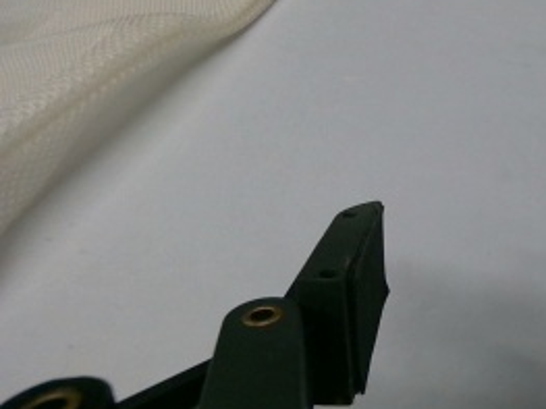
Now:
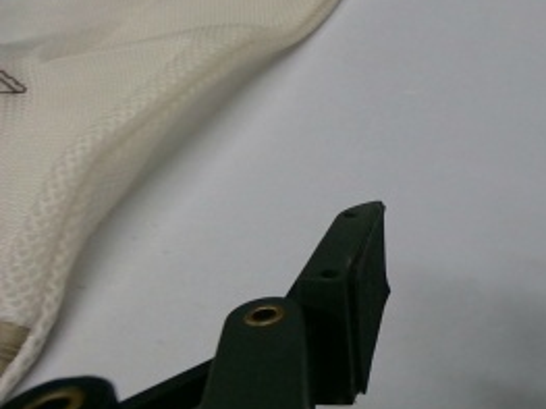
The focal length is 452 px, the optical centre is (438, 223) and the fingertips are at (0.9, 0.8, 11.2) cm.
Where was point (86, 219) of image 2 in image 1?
out of view
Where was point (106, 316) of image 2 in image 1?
[12, 322]
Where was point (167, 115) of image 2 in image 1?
[84, 106]
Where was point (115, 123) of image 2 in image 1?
[22, 115]
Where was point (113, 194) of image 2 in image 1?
[23, 192]
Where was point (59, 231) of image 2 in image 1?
out of view
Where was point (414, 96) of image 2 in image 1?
[358, 87]
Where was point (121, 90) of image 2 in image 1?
[32, 80]
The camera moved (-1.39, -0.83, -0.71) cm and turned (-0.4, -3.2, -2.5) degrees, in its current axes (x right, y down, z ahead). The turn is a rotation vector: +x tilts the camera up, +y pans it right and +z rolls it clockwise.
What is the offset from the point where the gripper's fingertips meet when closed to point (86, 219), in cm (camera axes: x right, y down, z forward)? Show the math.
Match in image 1: out of view, so can't triangulate
Depth by eye ≈ 19.2 cm
Right of the camera ≈ -15.1 cm
Down from the camera ≈ -0.2 cm
Offset = (right, down, depth) - fingertips = (-15.1, -0.2, 19.2) - (0.9, 0.8, 11.2) = (-16.0, -1.0, 8.0) cm
Between the fingers? no
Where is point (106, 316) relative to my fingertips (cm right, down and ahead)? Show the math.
Match in image 1: (12, 322)
Lens distortion: small
Without the rotation = (12, 322) rotated by (0.4, 3.2, 2.5) degrees = (54, 297)
Shift in x = 54 - 106 = -52 px
Pixels from centre = 54 - 438 = -384 px
Depth = (focal length · move right - pixels from centre · move ahead) / shift = (452 · (-1.39) - (-384) · (-0.71)) / (-52) = (-628.28 - 272.64) / (-52) = -900.92 / (-52) = 17.3 cm
Right of the camera = (x - centre x) · depth / focal length = (106 - 438) · 17.3 / 452 = -12.7 cm
Down from the camera = (y - centre y) · depth / focal length = (316 - 223) · 17.3 / 452 = 3.6 cm
Offset = (right, down, depth) - fingertips = (-12.7, 3.6, 17.3) - (0.9, 0.8, 11.2) = (-13.6, 2.8, 6.1) cm
Between the fingers? no
